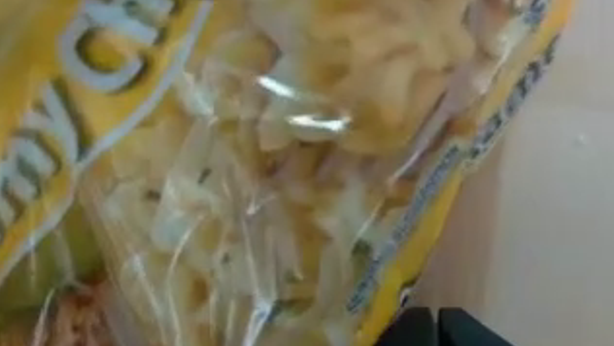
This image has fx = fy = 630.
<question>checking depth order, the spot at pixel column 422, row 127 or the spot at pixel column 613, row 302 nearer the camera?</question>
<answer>the spot at pixel column 422, row 127</answer>
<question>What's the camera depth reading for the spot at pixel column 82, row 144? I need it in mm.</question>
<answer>85 millimeters</answer>
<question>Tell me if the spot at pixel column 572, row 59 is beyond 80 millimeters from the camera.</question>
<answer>yes</answer>
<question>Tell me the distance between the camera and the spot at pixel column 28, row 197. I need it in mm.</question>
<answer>84 millimeters</answer>
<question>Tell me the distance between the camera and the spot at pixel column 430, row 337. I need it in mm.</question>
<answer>89 millimeters</answer>
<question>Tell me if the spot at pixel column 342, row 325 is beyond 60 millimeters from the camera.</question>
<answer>yes</answer>
